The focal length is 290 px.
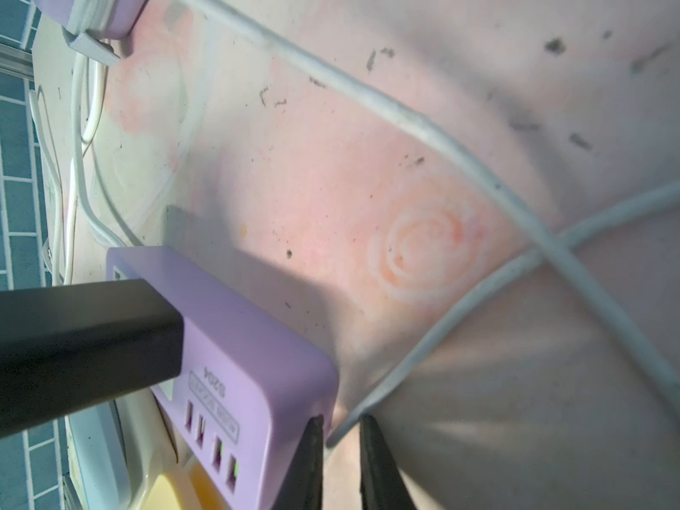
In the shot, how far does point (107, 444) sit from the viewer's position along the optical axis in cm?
18.4

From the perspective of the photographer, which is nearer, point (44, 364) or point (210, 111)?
point (44, 364)

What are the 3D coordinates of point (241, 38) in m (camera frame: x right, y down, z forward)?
(-0.044, -0.089, 0.129)

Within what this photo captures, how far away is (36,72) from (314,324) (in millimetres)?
669

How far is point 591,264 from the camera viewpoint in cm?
6.1

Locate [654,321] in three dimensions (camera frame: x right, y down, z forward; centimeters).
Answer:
(6.0, 1.2, 5.6)

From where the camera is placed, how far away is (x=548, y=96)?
0.06 meters

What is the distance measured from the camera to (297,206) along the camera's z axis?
11.1cm

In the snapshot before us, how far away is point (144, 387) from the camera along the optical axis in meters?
0.10

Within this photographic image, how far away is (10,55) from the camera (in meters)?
0.48

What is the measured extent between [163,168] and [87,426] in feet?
0.66

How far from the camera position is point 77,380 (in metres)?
0.08

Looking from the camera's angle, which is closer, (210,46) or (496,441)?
(496,441)

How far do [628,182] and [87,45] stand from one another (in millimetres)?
288

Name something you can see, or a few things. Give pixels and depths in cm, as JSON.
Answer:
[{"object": "black adapter", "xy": [77, 349], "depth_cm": 8.2}]

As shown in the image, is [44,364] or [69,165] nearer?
[44,364]

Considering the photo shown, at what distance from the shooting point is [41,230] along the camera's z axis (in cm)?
52.4
